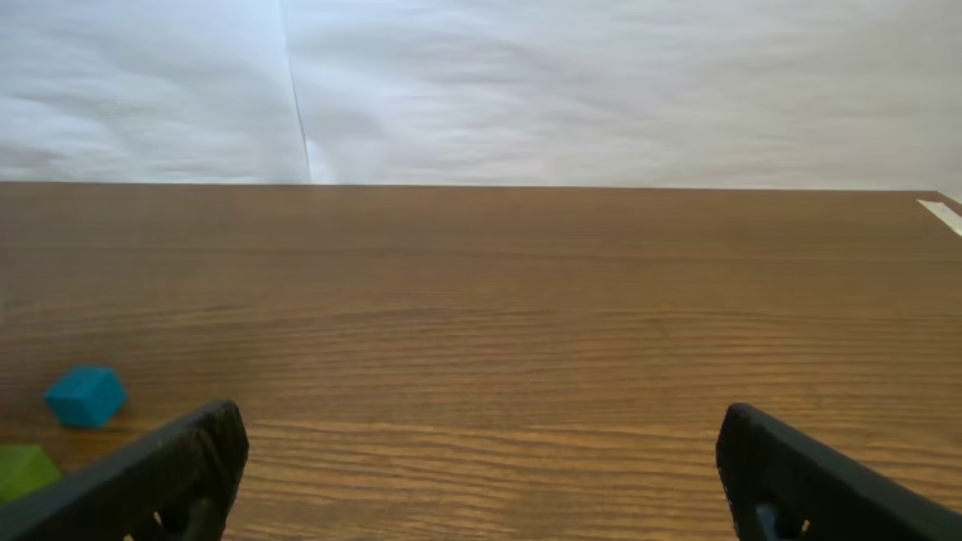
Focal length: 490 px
Query: If we cropped this photo down to only its left half, would the green cube located at (27, 471) still be in it?
(a) yes
(b) no
Result: (a)
Query: Turn this photo upside down. Is the gripper then to the left or right of the blue cube located at (84, 397)?
(a) right
(b) left
Result: (b)
Query: From the camera's view, which way should the gripper move to get away from the green cube located at (27, 471): right or left?
(a) right
(b) left
Result: (a)
